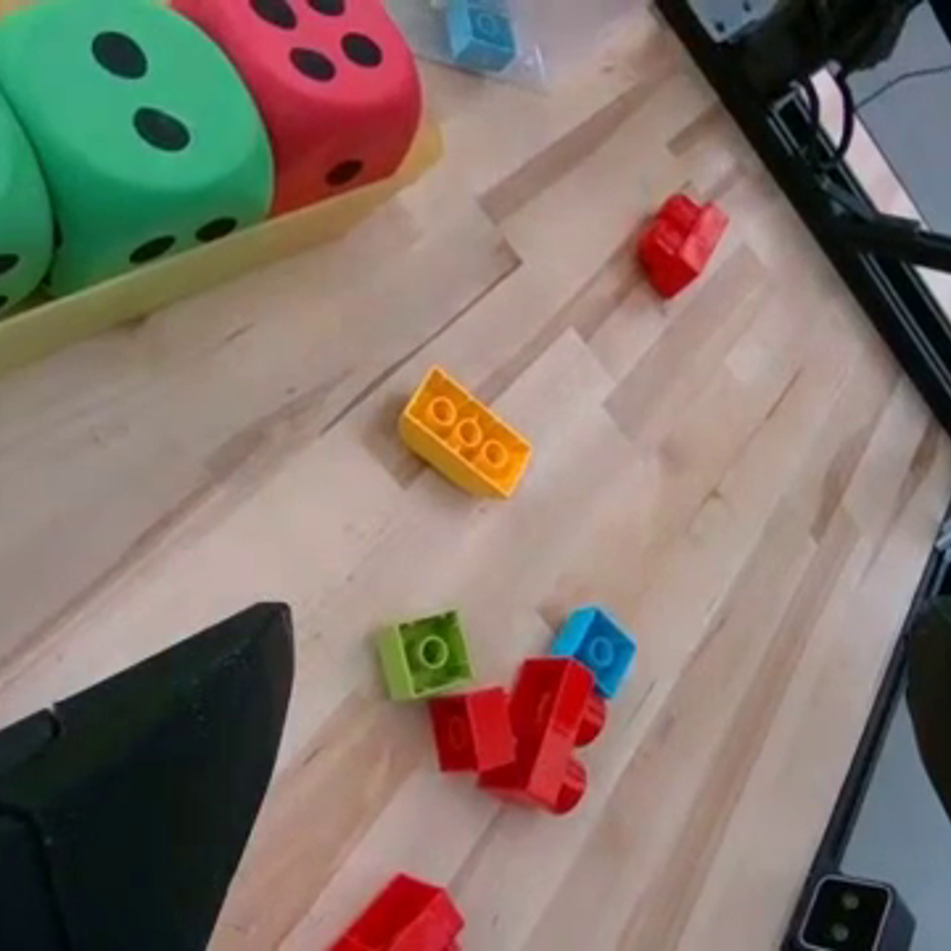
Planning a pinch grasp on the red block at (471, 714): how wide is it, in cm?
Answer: 3.2 cm
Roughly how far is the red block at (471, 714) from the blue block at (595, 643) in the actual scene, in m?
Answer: 0.082 m
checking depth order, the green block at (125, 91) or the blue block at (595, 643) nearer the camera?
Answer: the green block
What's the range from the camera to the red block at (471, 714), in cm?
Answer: 35.1 cm
